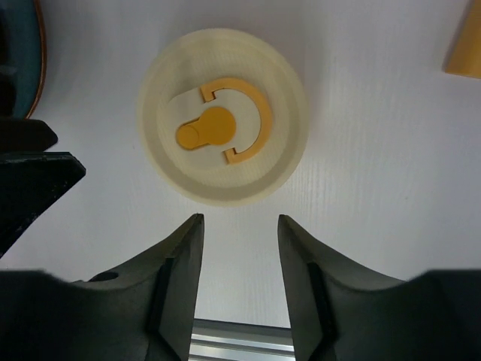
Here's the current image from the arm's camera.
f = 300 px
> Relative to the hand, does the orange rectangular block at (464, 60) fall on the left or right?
right
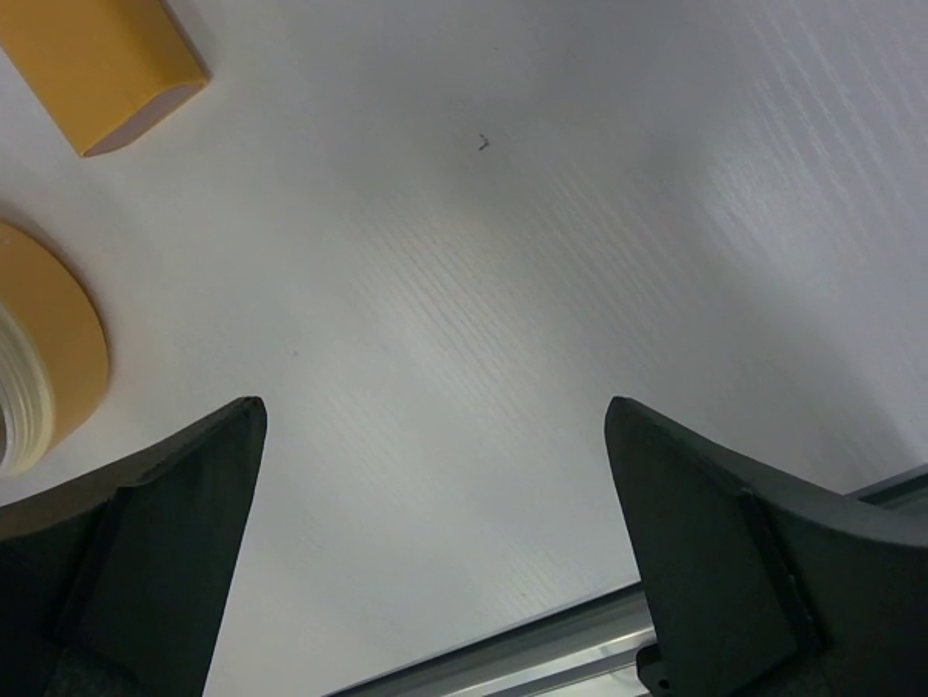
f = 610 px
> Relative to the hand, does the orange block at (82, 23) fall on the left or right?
left
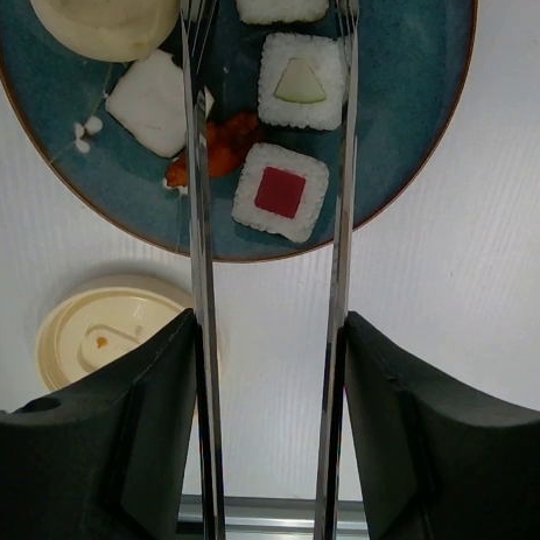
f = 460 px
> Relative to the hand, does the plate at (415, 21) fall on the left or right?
right
